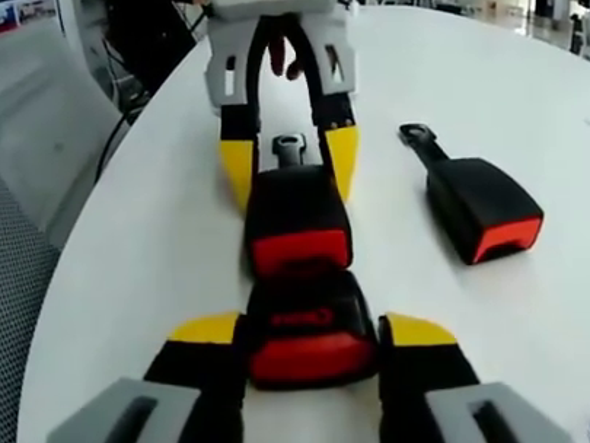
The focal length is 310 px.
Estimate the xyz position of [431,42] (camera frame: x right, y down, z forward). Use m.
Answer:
(0.299, -0.380, 0.537)

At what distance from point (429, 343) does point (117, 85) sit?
1941 millimetres

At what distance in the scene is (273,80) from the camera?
0.392 metres

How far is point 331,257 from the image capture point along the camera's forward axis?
0.139 meters

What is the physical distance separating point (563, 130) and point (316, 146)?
0.286 metres

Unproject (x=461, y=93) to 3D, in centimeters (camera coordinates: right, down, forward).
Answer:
(20.5, -15.1, 31.4)

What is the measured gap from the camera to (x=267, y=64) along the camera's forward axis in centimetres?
46.0

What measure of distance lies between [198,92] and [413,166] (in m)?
0.322

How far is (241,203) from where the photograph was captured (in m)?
0.188

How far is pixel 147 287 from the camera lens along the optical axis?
158 mm

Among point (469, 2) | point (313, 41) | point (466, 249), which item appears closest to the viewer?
point (466, 249)

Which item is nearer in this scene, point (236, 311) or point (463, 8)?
point (236, 311)

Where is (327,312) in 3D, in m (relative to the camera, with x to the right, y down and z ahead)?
(0.012, 0.035, 0.113)

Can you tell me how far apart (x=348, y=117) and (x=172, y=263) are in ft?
0.450

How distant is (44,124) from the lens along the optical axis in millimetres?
226

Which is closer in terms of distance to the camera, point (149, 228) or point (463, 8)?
point (149, 228)

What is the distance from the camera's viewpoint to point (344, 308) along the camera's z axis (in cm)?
11.4

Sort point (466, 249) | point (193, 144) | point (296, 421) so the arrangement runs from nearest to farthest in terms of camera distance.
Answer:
point (296, 421) < point (466, 249) < point (193, 144)

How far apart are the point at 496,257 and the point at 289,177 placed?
126mm

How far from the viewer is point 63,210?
248mm

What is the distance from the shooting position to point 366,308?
0.390 feet

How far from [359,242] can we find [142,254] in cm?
13.3

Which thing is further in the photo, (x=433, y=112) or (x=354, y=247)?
(x=433, y=112)
